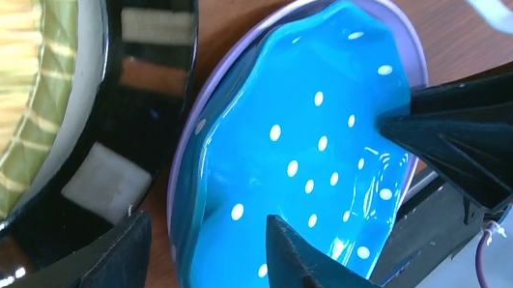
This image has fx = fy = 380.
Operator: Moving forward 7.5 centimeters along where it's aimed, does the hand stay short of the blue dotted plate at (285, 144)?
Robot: nope
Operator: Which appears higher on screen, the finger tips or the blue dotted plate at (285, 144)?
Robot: The blue dotted plate at (285, 144) is higher in the photo.
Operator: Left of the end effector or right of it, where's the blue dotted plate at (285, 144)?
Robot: Right, I think.
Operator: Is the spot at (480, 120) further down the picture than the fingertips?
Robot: Nope.
